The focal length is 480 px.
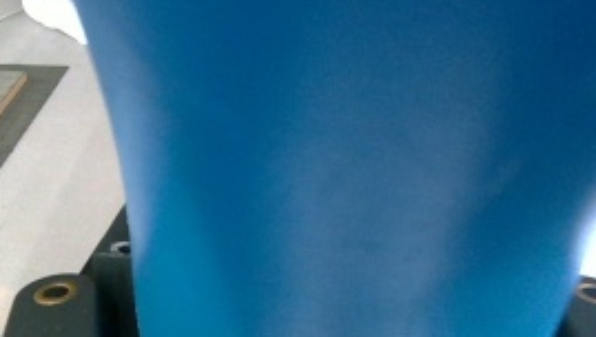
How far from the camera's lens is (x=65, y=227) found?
1072 millimetres

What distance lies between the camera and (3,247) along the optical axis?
1025mm

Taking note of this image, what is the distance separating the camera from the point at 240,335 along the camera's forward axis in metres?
0.061

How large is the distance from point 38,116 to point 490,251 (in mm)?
1562

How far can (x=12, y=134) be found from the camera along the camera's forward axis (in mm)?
1318

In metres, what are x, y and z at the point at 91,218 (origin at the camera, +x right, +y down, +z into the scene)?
(-0.488, 0.118, 1.092)

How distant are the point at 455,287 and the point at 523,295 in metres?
0.011

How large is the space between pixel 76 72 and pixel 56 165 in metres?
0.471

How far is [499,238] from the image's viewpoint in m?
0.055

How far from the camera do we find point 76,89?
1491 mm

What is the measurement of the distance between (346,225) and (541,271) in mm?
26

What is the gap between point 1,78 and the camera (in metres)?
1.480

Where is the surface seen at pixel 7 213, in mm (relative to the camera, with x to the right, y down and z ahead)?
(-705, 110, 1100)

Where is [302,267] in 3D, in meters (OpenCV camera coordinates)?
(0.000, 0.011, 0.055)

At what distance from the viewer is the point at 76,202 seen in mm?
1132

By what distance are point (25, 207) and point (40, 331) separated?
1.228 m

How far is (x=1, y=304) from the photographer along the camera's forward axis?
918mm
